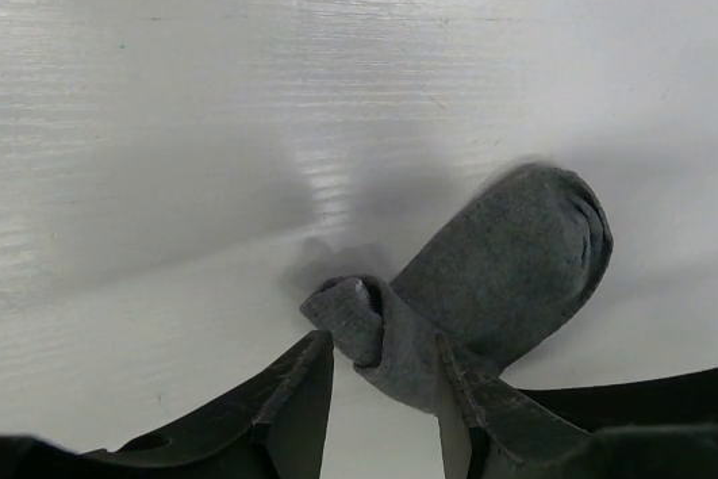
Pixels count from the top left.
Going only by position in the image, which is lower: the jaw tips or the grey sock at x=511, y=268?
the jaw tips
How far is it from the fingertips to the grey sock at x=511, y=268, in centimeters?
9 centimeters
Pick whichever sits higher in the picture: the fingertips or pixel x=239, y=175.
pixel x=239, y=175
